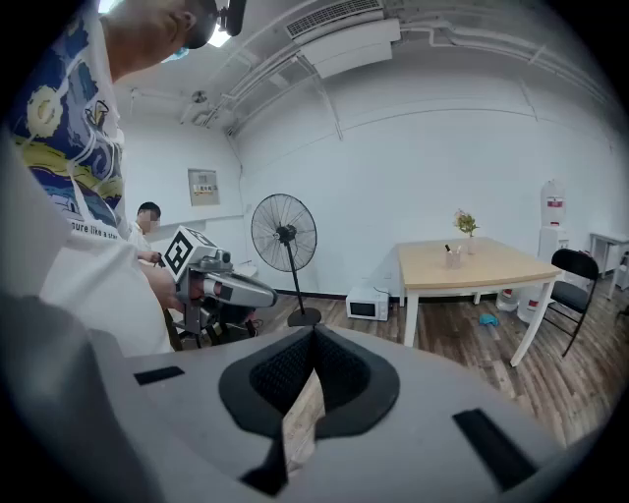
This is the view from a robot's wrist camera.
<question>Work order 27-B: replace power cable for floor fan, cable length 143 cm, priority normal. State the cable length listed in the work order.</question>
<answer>143 cm</answer>
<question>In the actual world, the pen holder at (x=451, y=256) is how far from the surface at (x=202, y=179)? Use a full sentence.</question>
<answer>The direct distance between the pen holder at (x=451, y=256) and the surface at (x=202, y=179) works out to 2.91 m.</answer>
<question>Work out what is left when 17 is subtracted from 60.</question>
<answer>43</answer>
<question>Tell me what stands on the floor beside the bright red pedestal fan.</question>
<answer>The fan is black, not red; a white microwave is beside it.</answer>
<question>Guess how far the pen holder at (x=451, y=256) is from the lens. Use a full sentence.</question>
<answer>Relative to the camera, the pen holder at (x=451, y=256) sits at a depth of 0.61 m.</answer>
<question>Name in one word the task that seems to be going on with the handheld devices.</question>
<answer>Gripping</answer>
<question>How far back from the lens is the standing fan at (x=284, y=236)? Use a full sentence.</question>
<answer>Along the camera's viewing axis, the standing fan at (x=284, y=236) is 1.44 m out.</answer>
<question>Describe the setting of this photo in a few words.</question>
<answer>Indoor room with white walls</answer>
